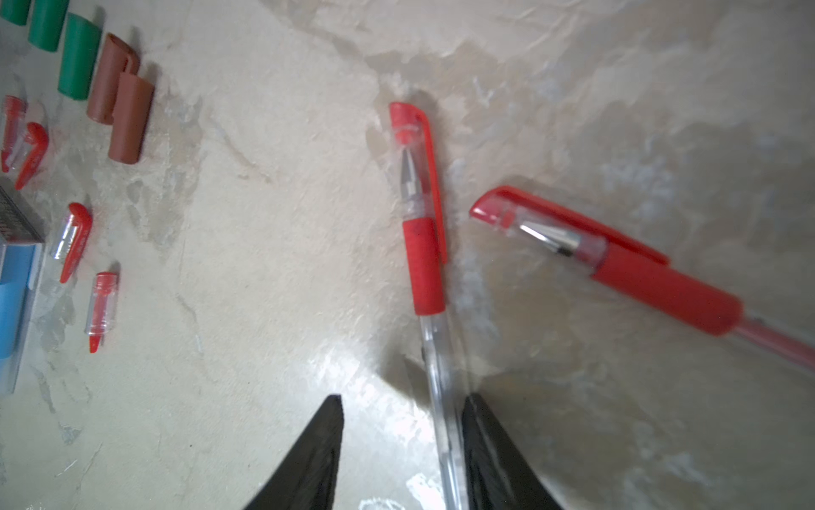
To grasp the red pen at x=632, y=268, the jaws have to slide right.
